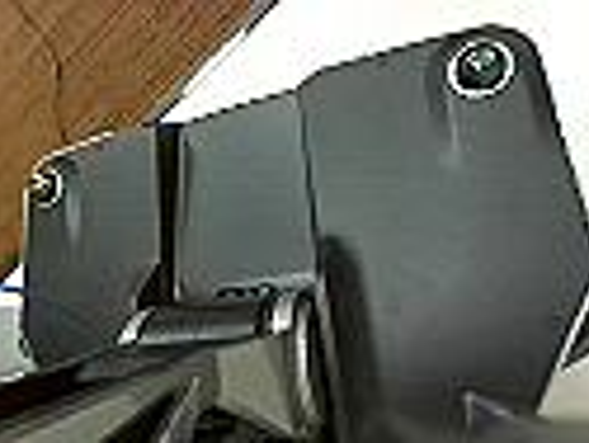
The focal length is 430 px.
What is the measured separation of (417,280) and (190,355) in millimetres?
239

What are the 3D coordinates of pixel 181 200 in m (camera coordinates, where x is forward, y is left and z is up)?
(0.531, 0.143, 0.027)

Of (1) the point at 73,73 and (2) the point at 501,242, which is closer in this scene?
(2) the point at 501,242

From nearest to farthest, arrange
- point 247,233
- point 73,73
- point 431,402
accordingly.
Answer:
point 431,402
point 247,233
point 73,73

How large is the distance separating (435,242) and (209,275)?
251 mm

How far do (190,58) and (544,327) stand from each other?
29.35 inches

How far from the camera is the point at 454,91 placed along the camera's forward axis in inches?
16.55

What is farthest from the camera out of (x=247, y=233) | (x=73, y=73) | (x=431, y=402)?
(x=73, y=73)

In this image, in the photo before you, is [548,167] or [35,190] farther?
[35,190]

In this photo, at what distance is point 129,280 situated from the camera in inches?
19.70

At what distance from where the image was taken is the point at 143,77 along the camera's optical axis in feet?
2.82

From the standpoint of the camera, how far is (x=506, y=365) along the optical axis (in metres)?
0.37

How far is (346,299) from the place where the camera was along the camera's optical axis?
0.41 m

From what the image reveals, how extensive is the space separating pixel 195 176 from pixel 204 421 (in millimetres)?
332

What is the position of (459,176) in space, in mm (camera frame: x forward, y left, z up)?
(411, -154, 42)

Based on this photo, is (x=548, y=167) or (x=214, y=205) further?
(x=214, y=205)

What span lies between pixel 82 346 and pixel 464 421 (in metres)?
0.43

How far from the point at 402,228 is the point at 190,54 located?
24.28 inches

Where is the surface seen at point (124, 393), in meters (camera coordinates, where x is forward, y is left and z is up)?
(0.178, 0.073, -0.074)

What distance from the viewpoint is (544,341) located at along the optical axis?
14.44 inches

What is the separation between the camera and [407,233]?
41.3 cm

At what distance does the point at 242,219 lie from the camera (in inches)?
19.70

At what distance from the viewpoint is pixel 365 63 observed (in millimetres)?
457
